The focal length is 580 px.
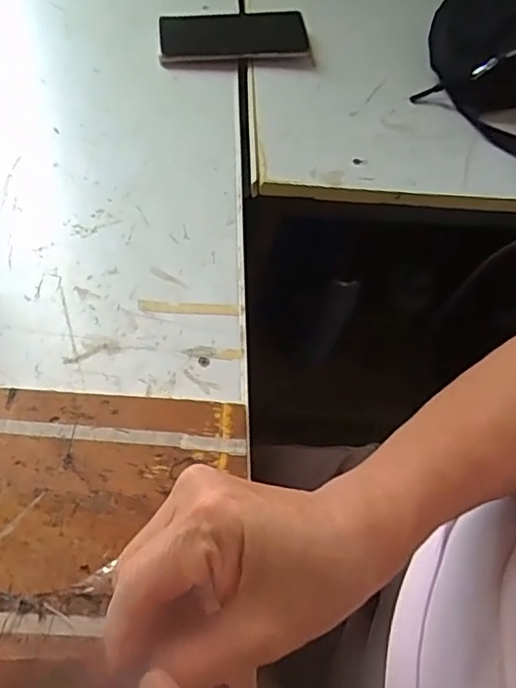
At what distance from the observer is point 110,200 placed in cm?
48.1

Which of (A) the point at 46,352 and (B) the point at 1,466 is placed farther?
(A) the point at 46,352

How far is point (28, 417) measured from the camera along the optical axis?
1.213 ft

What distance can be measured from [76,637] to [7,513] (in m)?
0.079

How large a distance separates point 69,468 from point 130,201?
238 millimetres

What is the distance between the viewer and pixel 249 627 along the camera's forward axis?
0.705 feet

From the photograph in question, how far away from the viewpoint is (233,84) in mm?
575

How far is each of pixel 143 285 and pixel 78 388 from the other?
98mm

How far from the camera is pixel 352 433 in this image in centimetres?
113.4

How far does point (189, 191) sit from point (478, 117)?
0.312 m

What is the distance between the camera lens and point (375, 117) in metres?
0.571

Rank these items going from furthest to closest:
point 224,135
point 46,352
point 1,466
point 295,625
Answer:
point 224,135, point 46,352, point 1,466, point 295,625

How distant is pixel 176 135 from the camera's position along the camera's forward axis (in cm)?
52.8

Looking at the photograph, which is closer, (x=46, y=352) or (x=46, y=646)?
(x=46, y=646)

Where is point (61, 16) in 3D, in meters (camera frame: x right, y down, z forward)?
(-0.224, -0.371, 0.605)

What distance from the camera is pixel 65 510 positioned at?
0.348 metres

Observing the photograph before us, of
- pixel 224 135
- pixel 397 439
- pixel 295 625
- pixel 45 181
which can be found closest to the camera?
pixel 295 625

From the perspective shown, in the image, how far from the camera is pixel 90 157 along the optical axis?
1.631 ft

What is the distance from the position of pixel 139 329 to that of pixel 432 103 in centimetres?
39.2

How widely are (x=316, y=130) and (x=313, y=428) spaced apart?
2.260 feet

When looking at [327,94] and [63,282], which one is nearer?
[63,282]

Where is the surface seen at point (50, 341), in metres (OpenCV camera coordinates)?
(-0.152, -0.003, 0.408)

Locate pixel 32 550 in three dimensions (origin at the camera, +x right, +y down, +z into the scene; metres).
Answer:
(-0.131, 0.116, 0.334)
